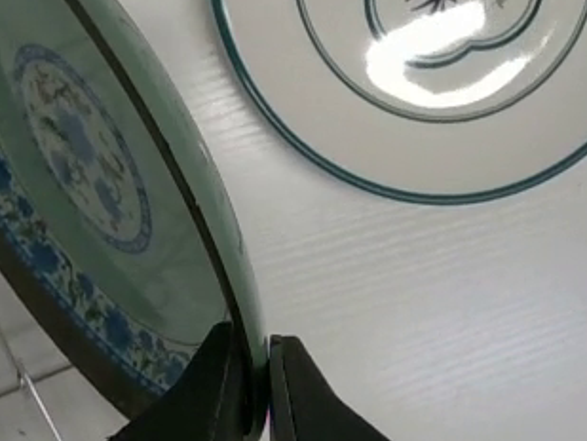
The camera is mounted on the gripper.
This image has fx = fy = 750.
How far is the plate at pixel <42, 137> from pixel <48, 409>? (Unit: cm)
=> approx 17.5cm
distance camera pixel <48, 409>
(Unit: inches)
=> That's 12.8in.
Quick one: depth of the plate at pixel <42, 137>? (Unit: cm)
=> Approximately 19.1cm.
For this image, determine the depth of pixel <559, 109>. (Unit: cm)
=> I'd say 34.1cm.
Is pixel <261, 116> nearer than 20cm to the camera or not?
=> No.
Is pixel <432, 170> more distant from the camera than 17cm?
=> Yes.
